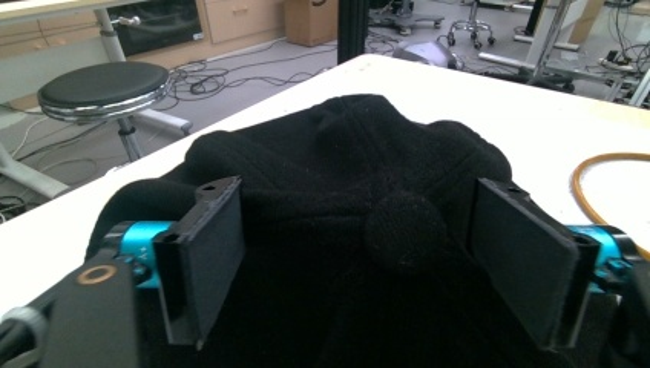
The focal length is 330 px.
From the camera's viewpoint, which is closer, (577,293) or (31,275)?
(577,293)

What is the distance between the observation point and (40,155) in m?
1.483

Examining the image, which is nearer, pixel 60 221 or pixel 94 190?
pixel 60 221

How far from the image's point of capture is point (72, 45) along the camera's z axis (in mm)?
1390

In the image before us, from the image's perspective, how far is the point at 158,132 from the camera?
1.627 meters

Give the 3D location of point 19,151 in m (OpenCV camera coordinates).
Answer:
(-1.404, -0.150, 1.514)

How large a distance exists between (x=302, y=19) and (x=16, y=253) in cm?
284.6

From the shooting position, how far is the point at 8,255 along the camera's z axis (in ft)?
0.701

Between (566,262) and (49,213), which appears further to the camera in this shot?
(49,213)

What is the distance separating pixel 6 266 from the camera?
0.207 m

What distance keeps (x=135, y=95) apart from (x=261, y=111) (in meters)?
0.581

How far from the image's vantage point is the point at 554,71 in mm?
2130

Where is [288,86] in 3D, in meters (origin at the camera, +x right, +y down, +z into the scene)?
(-0.231, -0.618, 2.116)

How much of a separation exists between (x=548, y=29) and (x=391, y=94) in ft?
7.547

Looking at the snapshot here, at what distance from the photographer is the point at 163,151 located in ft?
1.142

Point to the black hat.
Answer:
[338, 230]

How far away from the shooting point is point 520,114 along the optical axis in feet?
1.250

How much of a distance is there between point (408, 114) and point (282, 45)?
2740 millimetres
